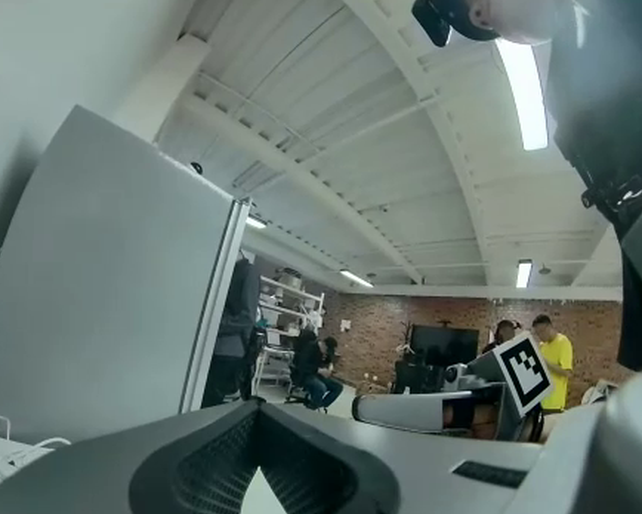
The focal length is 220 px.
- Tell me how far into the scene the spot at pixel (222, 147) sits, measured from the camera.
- Approximately 231.0 centimeters.
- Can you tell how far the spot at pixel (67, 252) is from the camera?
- Depth: 27.3 centimeters.
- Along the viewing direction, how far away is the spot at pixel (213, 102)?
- Maybe 176.9 centimeters.
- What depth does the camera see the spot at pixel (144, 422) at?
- 35.5 centimeters or so.
